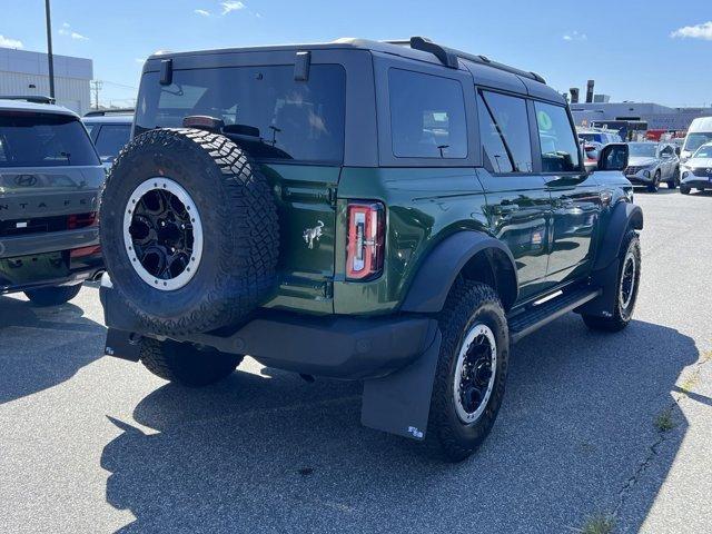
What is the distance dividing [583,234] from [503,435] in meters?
2.04

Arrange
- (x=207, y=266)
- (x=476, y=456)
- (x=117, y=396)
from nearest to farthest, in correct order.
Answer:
(x=207, y=266) → (x=476, y=456) → (x=117, y=396)

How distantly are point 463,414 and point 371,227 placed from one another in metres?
1.19

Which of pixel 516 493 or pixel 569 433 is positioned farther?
pixel 569 433

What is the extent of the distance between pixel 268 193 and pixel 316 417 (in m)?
1.63

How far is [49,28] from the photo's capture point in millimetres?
24125

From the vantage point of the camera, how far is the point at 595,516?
3029 mm

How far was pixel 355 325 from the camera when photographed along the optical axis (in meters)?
3.02

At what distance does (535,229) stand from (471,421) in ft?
4.70

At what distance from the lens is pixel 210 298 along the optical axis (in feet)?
9.46

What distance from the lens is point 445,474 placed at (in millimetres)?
3439

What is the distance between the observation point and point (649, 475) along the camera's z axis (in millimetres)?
3432

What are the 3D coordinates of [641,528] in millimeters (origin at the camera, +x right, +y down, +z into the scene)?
(1247, 1145, 2961)

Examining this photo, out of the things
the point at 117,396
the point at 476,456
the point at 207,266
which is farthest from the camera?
the point at 117,396

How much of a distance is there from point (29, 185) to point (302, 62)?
3108 millimetres

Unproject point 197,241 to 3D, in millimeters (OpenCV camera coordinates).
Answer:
(-681, -108, 2910)

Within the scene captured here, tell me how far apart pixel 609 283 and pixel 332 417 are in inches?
116

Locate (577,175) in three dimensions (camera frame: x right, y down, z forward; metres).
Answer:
(1.70, -0.70, 5.19)

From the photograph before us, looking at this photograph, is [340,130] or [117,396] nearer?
[340,130]

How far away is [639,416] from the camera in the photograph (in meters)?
4.17

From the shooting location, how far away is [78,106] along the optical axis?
48.7 meters

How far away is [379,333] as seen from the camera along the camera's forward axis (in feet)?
9.85

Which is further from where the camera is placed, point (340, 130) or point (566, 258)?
point (566, 258)
